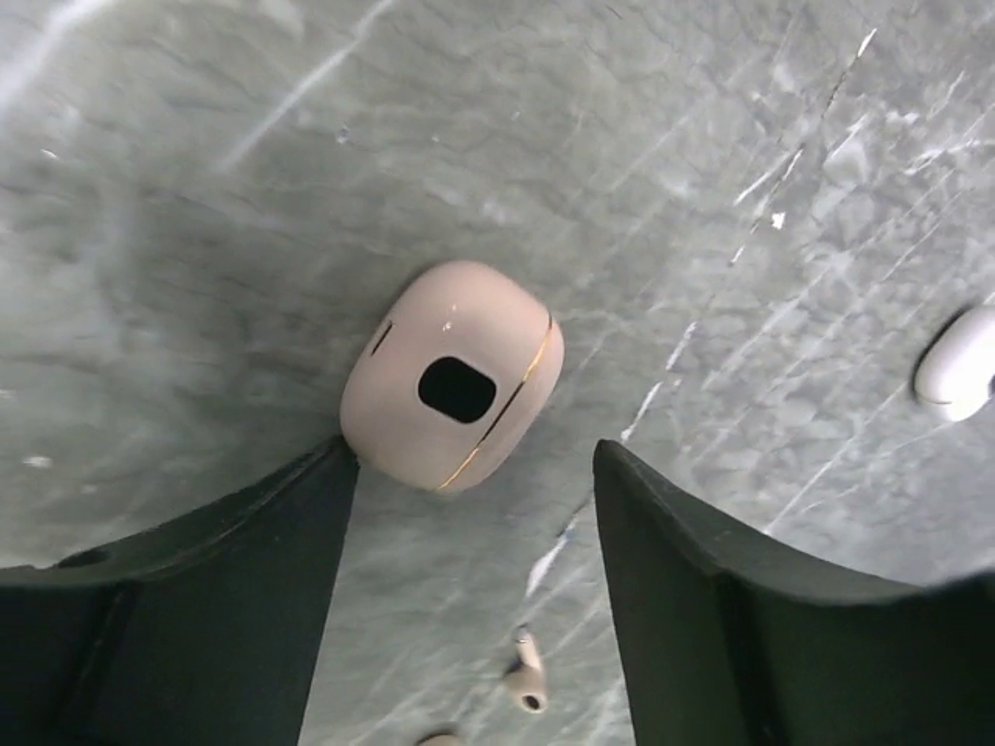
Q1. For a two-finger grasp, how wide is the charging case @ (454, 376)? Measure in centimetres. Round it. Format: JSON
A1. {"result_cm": 4}

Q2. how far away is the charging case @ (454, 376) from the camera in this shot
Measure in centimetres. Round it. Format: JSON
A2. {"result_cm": 13}

